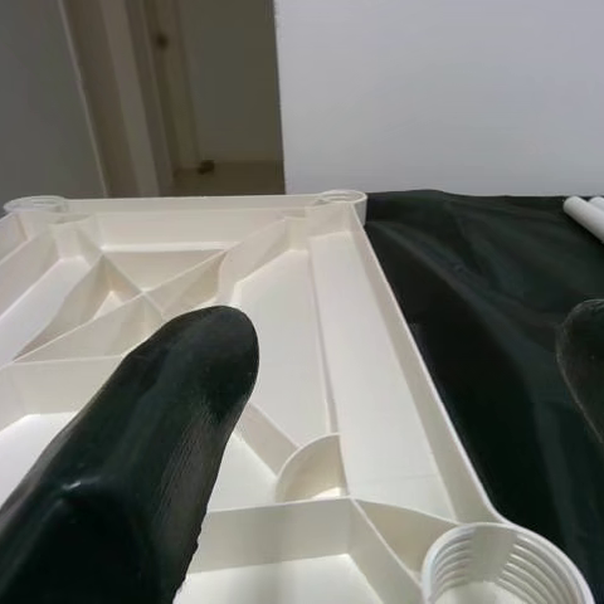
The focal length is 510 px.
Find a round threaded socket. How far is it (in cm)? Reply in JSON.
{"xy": [501, 568], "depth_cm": 17.9}
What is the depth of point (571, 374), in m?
0.097
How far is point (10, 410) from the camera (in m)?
0.274
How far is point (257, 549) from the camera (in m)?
0.191
